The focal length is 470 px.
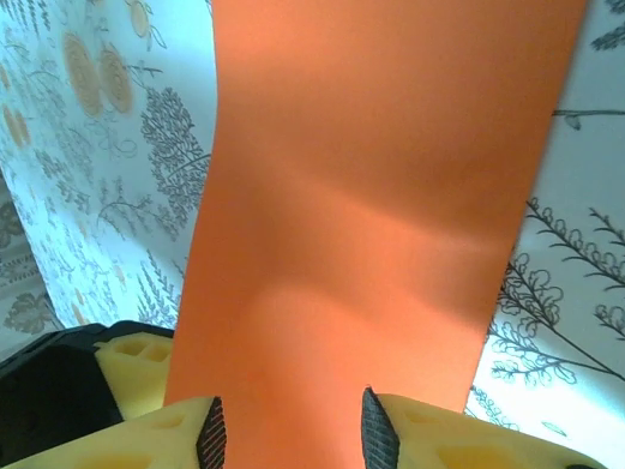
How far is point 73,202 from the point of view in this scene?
323 mm

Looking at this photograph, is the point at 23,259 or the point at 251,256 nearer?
the point at 251,256

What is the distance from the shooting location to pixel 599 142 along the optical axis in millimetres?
75

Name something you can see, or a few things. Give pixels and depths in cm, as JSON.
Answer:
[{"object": "paper", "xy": [382, 166], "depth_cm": 10.8}]

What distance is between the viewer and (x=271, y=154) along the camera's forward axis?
13.5 centimetres

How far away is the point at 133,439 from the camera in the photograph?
0.070 metres

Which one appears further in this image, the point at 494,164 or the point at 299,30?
the point at 299,30

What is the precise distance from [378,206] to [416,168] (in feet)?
0.050

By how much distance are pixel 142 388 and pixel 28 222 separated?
43.1 cm

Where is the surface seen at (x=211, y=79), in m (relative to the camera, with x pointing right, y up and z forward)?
(-0.032, 0.048, 0.145)

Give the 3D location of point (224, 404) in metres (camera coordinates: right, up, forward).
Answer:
(-0.030, -0.057, 0.156)

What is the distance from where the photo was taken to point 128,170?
0.734ft

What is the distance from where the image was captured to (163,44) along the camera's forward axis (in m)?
0.159

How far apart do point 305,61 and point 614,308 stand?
83 millimetres

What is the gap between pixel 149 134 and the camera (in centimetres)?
19.3

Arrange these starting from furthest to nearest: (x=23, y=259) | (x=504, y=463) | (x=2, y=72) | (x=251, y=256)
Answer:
1. (x=23, y=259)
2. (x=2, y=72)
3. (x=251, y=256)
4. (x=504, y=463)

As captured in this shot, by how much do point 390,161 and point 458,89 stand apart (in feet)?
0.074

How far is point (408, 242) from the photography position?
4.33 inches
